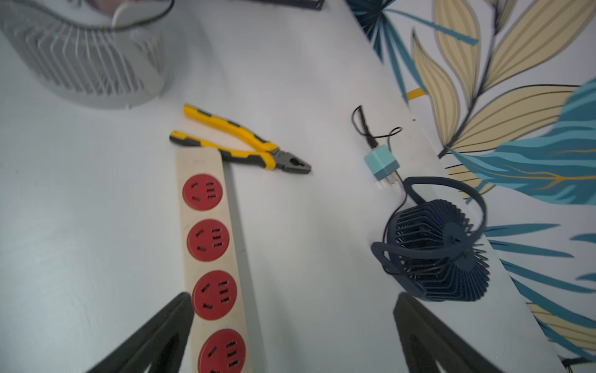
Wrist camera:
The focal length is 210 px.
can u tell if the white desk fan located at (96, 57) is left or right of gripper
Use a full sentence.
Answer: To grasp the white desk fan located at (96, 57), the jaws have to slide left.
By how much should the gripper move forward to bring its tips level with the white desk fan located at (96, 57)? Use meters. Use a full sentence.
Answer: Looking down the gripper's axis, the fingertips are behind the white desk fan located at (96, 57) by 0.16 meters.
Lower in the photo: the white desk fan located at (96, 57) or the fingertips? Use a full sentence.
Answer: The fingertips are lower in the photo.
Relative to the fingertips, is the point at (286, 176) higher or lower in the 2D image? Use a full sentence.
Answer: In the 2D image, the point at (286, 176) appears higher than the fingertips.
